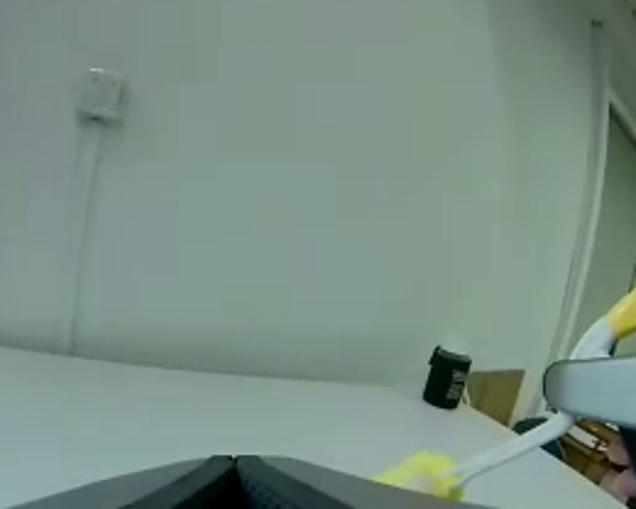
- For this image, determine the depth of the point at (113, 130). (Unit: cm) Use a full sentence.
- The point at (113, 130) appears at a camera distance of 59.8 cm.
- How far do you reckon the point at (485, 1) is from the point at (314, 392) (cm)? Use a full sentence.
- As the crow flies, the point at (485, 1) to the point at (314, 392) is 127.3 cm.
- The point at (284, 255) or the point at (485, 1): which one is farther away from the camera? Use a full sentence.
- Of the two, the point at (284, 255) and the point at (485, 1), the farther is the point at (485, 1).
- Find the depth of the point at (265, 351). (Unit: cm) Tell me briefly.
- The scene depth at the point at (265, 351) is 78.7 cm.
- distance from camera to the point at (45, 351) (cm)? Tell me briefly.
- The scene depth at the point at (45, 351) is 56.8 cm.
